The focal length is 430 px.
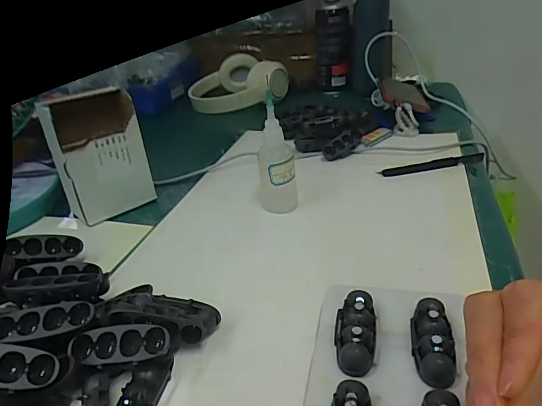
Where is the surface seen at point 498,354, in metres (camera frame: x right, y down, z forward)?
(0.089, 0.059, 0.167)

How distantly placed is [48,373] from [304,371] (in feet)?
0.517

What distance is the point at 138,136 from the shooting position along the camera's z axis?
47.5 cm

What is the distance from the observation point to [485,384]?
0.540 feet

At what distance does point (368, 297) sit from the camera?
0.965ft

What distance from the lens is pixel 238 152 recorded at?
583 millimetres

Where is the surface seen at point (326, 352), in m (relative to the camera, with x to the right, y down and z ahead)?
(0.035, 0.094, 0.268)

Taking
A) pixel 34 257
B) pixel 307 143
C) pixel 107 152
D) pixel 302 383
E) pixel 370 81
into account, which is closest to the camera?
pixel 302 383

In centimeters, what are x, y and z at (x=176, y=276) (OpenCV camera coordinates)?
(-8.4, 6.6, 38.3)

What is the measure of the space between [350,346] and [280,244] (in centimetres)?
17.1

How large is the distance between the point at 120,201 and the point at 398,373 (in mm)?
350

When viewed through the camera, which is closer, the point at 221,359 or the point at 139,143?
the point at 221,359

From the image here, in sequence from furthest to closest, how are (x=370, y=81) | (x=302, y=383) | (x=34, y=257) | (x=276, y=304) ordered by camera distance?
(x=370, y=81)
(x=34, y=257)
(x=276, y=304)
(x=302, y=383)

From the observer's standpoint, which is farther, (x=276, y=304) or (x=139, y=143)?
(x=139, y=143)

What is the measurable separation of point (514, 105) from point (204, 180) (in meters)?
0.608

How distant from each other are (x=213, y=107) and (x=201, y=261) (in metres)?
0.456

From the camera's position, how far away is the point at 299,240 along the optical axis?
415 millimetres

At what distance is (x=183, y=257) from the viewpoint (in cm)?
40.3

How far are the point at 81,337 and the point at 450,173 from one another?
437 millimetres

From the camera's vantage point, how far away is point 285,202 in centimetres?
46.6

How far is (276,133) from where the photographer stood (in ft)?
1.378

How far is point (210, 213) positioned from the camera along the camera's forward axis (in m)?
0.470

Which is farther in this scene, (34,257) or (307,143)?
(307,143)
